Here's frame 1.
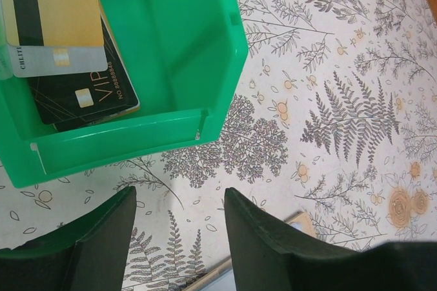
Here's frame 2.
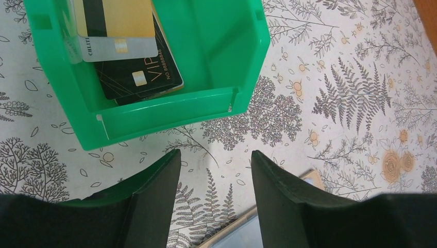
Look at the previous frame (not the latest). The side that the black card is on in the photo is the left.
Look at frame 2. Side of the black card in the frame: left.
